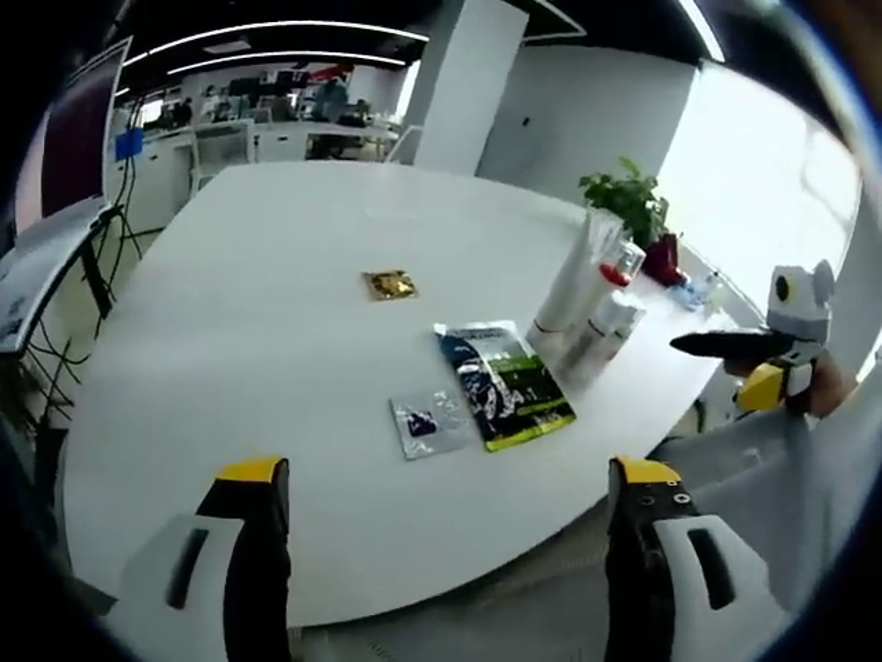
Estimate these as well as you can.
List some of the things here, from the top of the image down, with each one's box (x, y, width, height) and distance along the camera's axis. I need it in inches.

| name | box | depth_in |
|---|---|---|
| green potted plant | [579, 157, 89, 93] | 30.2 |
| gold foil packet | [362, 270, 56, 31] | 14.9 |
| white bottle | [554, 290, 79, 102] | 11.8 |
| clear plastic packet | [434, 320, 142, 131] | 11.2 |
| clear plastic packet | [390, 390, 85, 69] | 9.5 |

